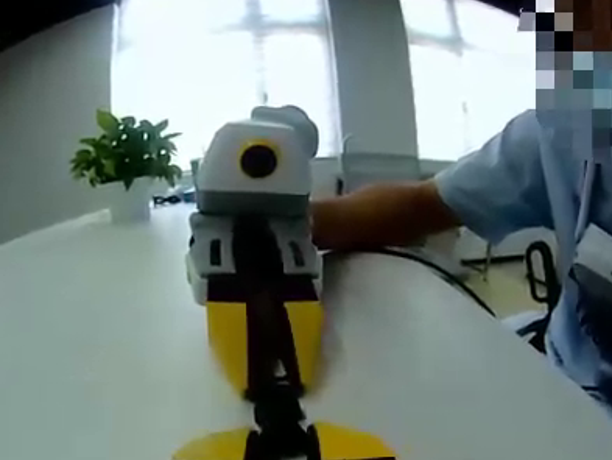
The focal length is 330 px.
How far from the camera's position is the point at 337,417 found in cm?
12.9

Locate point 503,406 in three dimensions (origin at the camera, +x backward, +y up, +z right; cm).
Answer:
(-12.2, -7.9, 9.9)

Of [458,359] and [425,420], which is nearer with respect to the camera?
[425,420]

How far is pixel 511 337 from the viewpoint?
0.596 feet

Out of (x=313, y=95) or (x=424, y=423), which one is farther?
(x=313, y=95)

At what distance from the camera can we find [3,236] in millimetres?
1985

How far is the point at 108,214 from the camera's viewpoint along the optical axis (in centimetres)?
124.2

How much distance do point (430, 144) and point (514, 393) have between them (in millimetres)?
2680

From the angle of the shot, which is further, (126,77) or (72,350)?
(126,77)

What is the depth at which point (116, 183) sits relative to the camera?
0.863m

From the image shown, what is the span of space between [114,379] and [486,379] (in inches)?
8.22

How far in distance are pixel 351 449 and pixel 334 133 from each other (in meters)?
2.523

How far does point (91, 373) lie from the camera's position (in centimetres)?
15.5

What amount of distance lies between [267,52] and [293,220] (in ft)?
8.220

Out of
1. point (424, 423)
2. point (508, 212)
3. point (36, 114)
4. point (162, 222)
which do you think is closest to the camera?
point (424, 423)

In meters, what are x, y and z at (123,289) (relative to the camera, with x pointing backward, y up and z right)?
(-0.303, -0.058, -0.190)

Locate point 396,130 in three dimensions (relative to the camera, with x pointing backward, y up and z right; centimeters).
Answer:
(-243.9, 78.9, 71.0)

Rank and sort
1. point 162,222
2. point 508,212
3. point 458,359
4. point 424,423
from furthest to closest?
1. point 162,222
2. point 508,212
3. point 458,359
4. point 424,423

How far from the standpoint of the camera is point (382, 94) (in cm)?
237.9

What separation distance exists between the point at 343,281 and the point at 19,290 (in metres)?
0.412

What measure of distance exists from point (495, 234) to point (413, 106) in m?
2.402

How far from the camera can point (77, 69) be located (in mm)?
1985

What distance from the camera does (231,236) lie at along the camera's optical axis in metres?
0.210
